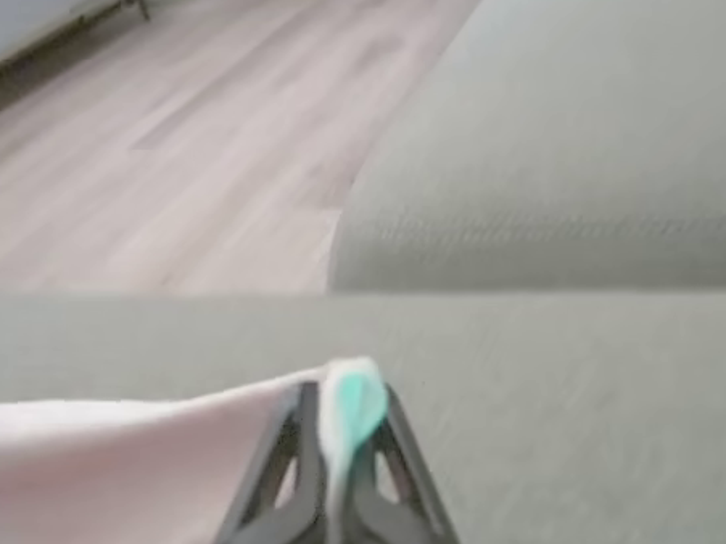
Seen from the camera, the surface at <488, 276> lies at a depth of 0.50 m.
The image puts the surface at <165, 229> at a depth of 1.43 m.
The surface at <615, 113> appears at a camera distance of 0.52 m.
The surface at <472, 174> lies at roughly 0.52 m from the camera.
